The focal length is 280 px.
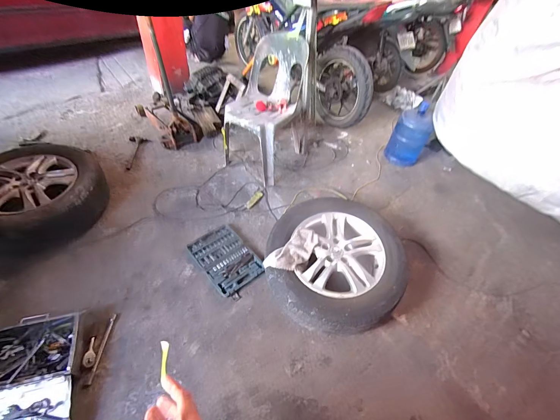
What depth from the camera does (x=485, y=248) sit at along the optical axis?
1764 mm

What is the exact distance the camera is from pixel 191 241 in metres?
1.606

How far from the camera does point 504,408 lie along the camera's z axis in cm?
118.0

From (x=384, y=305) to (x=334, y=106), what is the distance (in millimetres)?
1766

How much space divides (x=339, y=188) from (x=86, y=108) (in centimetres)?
215.2

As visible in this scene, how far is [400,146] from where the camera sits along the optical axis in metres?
2.151

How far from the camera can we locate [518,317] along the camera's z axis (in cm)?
149.7

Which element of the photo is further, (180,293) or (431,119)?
(431,119)

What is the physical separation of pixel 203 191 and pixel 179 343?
0.969 m

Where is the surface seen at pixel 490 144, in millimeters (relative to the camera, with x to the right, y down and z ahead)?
(1238, -383, 1652)

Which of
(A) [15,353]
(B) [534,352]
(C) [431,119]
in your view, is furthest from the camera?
(C) [431,119]

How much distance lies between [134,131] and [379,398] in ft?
7.708

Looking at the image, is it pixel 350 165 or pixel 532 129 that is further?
pixel 350 165

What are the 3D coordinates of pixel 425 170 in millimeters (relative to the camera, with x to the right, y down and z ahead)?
(1106, -304, 2135)

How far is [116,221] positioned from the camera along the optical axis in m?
1.661

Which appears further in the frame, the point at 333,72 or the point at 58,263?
the point at 333,72

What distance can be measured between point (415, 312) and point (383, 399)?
43.0cm

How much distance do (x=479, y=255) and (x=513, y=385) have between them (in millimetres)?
720

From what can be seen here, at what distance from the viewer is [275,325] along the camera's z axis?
4.497ft

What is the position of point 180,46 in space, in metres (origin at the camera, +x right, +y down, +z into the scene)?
(-0.837, -1.382, 2.371)

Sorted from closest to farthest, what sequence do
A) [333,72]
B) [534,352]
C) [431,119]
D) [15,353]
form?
[15,353] < [534,352] < [431,119] < [333,72]

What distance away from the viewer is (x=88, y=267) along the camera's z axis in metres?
1.445

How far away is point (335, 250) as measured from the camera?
1.385 m
